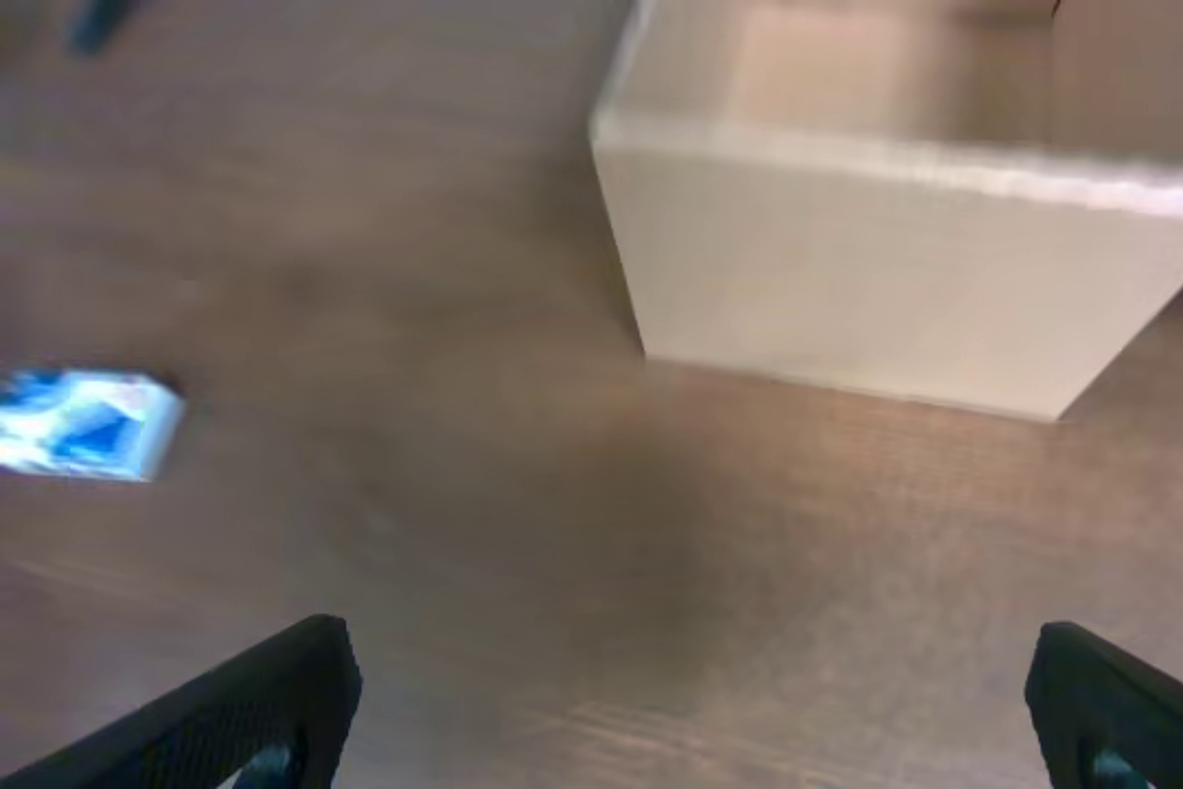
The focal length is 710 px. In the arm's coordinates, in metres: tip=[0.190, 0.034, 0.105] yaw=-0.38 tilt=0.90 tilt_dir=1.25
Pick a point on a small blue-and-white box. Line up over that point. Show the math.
Small blue-and-white box: pixel (90, 419)
Spot straight below the gripper: (725, 703)
Gap right in the image ≈ -0.210 m
Gap up in the image ≈ 0.084 m
Image right, in the arm's axes = (cos(yaw), sin(yaw)) = (cos(-0.38), sin(-0.38)) = (0.929, -0.371)
Image up, in the arm's axes = (-sin(yaw), cos(yaw)) = (0.371, 0.929)
Move = gap right × image right + gap up × image up = -0.210 × (0.929, -0.371) + 0.084 × (0.371, 0.929) = (-0.164, 0.156) m
Target = tip + move = (0.190, 0.034) + (-0.164, 0.156) = (0.026, 0.190) m
Length of the move = √((-0.164)² + 0.156²) = 0.226 m
Lined up already (within 0.02 m)? 0.226 ≥ 0.02, so no
